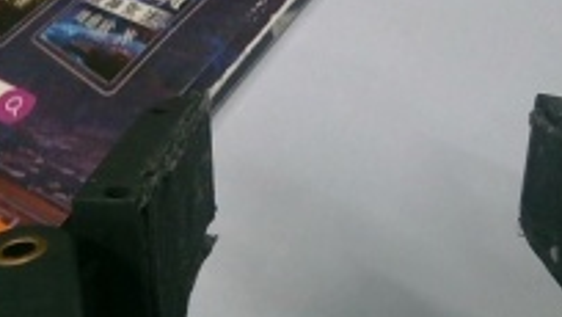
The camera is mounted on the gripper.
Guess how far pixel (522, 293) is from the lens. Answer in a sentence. Seen from the camera, pixel (522, 293) lies at a depth of 12.5 centimetres.
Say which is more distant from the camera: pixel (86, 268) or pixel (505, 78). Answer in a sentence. Of pixel (86, 268) and pixel (505, 78), the one with the larger depth is pixel (505, 78).
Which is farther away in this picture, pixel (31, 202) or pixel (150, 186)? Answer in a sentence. Looking at pixel (31, 202) and pixel (150, 186), the one further back is pixel (31, 202).
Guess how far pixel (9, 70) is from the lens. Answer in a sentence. Along the camera's viewing axis, pixel (9, 70) is 18.0 centimetres out.
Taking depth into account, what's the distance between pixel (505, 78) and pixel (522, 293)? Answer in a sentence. Pixel (522, 293) lies at a distance from pixel (505, 78) of about 6.2 centimetres.
